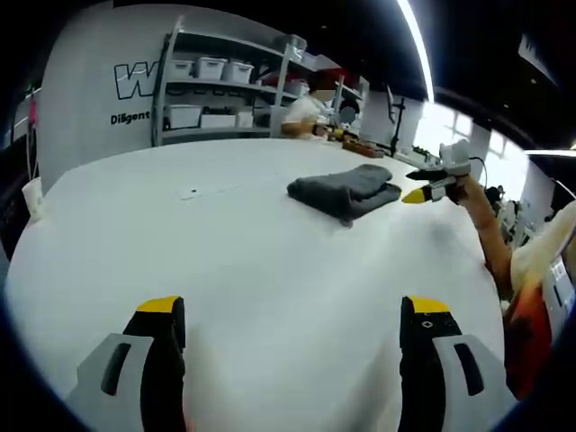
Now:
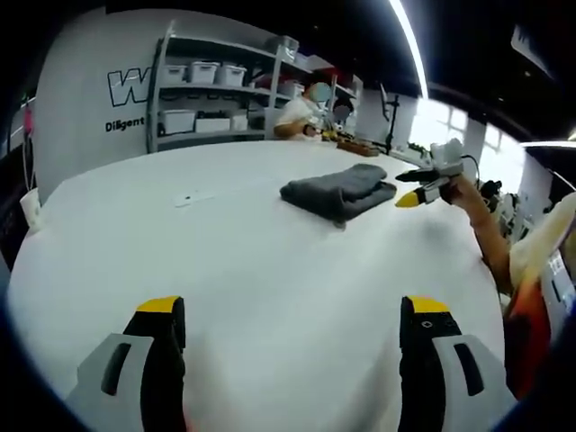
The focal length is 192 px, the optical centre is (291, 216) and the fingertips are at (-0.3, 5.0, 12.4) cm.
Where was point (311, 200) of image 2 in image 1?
[320, 197]
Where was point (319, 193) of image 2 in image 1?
[327, 190]
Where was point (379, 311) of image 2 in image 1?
[380, 312]
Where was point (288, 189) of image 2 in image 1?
[295, 186]
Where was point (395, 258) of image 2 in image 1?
[401, 258]
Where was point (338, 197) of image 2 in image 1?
[346, 196]
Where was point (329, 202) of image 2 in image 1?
[338, 200]
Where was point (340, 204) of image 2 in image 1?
[348, 202]
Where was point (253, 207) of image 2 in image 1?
[260, 203]
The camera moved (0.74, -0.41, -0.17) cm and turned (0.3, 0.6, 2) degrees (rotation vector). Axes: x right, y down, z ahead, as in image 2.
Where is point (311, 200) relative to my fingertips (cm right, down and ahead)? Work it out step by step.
Same point in image 1: (320, 197)
Lens distortion: small
With the camera's turn undone = (320, 197) rotated by (-0.3, -0.6, -2) degrees = (317, 197)
Parallax in x = 317 - 311 = 6 px, too small to triangulate
Estimated depth ~ 33.1 cm
Right of the camera = (x - centre x) * depth / focal length = (311 - 291) * 33.1 / 192 = 3.4 cm
Down from the camera = (y - centre y) * depth / focal length = (200 - 216) * 33.1 / 192 = -2.8 cm
Offset = (right, down, depth) - fingertips = (3.4, -2.8, 33.1) - (-0.3, 5.0, 12.4) = (3.7, -7.8, 20.7) cm
Between the fingers? no
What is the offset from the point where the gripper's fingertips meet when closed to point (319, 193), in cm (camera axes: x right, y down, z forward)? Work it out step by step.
Same point in image 1: (327, 190)
Lens distortion: small
With the camera's turn undone = (327, 190) rotated by (-0.3, -0.6, -2) degrees = (324, 190)
Parallax in x = 324 - 319 = 5 px, too small to triangulate
Estimated depth ~ 32.1 cm
Right of the camera ~ 4.6 cm
Down from the camera ~ -4.0 cm
Offset = (right, down, depth) - fingertips = (4.6, -4.0, 32.1) - (-0.3, 5.0, 12.4) = (4.9, -9.0, 19.7) cm
Between the fingers? no
